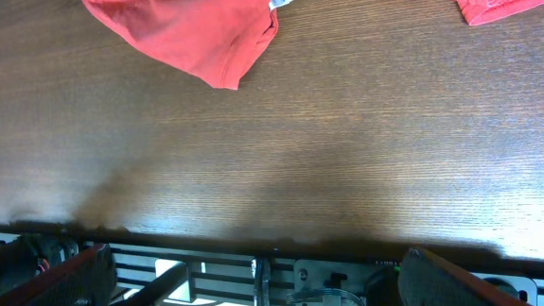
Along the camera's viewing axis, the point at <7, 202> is 0.48 m out.
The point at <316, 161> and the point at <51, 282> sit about 0.28 m from each other.
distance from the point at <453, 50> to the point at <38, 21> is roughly 0.53 m
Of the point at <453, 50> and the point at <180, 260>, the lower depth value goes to the point at <453, 50>.
